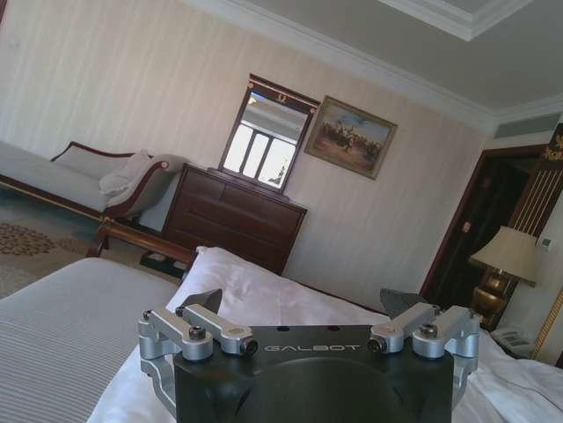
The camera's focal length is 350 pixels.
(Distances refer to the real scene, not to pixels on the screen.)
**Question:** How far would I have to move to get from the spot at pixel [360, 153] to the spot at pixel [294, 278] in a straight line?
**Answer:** approximately 146 cm

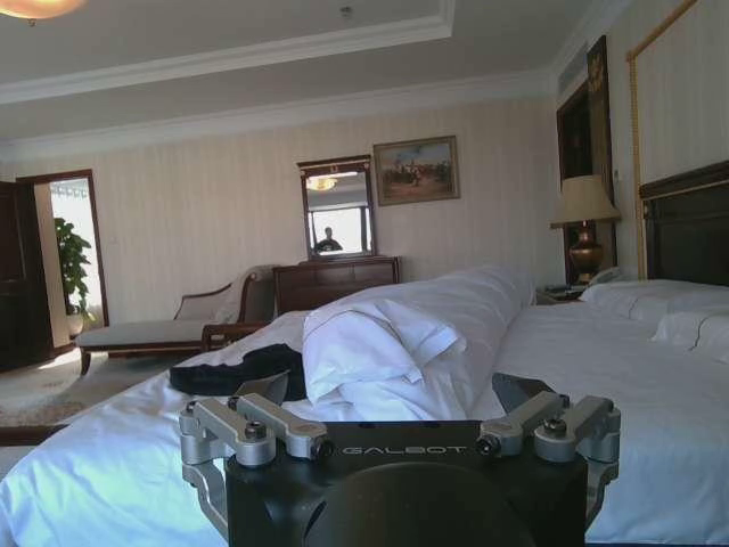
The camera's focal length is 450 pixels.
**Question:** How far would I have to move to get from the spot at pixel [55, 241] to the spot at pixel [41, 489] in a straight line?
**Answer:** approximately 542 cm

